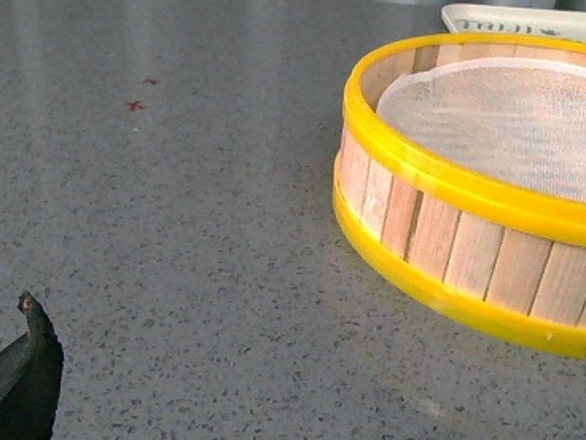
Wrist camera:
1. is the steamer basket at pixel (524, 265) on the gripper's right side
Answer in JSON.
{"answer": true}
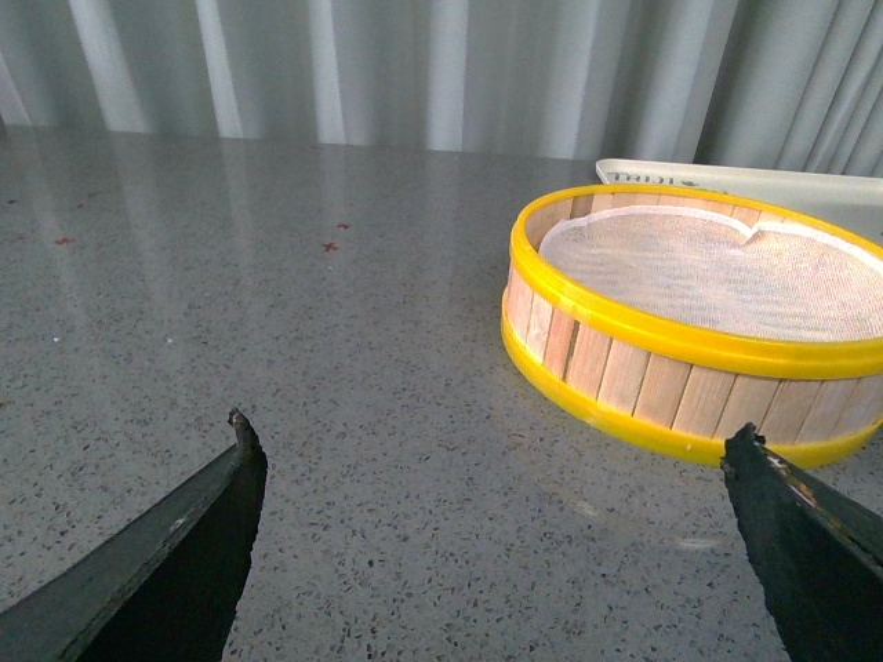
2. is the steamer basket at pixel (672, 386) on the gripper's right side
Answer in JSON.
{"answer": true}
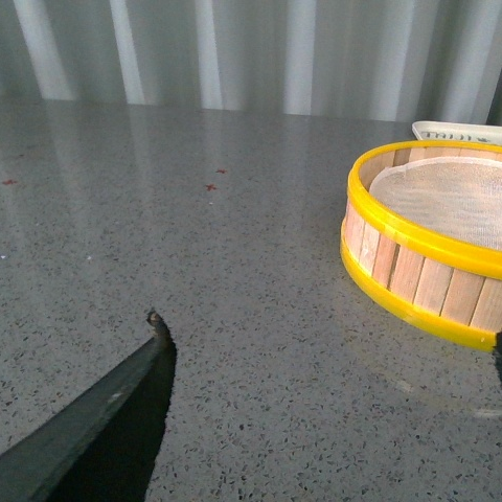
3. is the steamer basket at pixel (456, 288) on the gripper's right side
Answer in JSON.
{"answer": true}
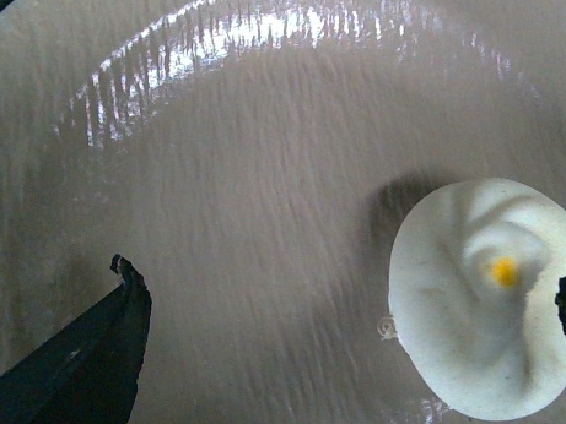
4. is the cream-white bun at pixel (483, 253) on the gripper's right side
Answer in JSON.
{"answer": true}
